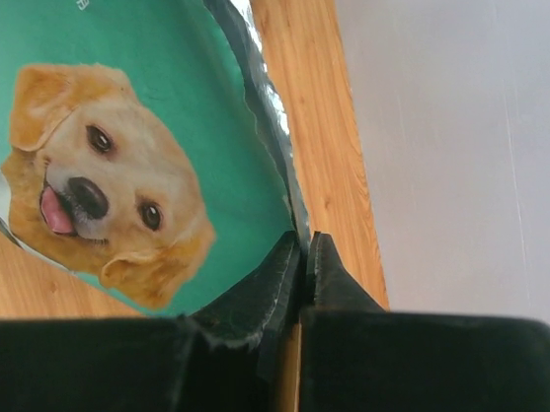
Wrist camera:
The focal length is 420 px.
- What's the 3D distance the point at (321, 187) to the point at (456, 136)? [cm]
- 19.8 cm
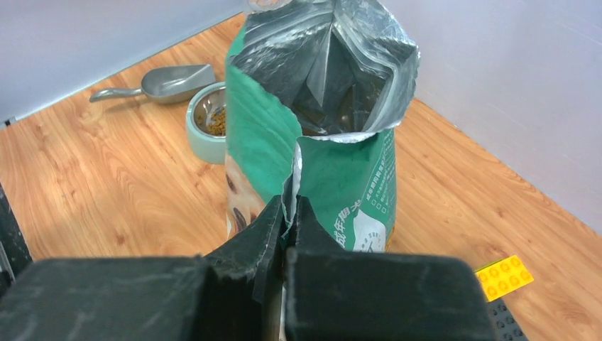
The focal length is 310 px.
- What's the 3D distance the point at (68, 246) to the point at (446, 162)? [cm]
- 64.3 cm
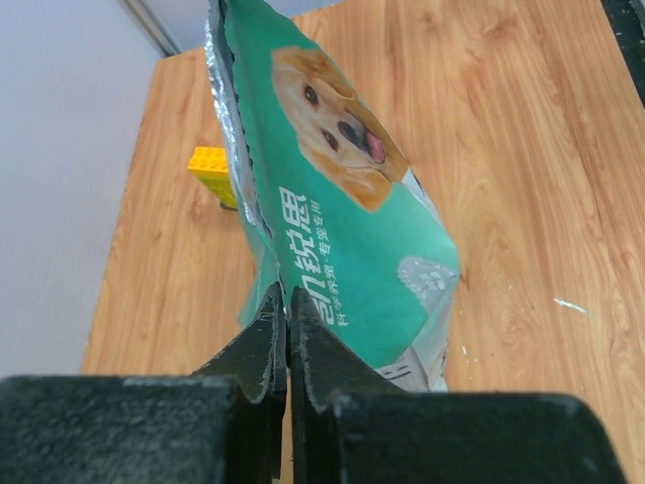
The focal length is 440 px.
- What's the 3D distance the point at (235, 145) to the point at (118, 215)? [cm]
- 59.9 cm
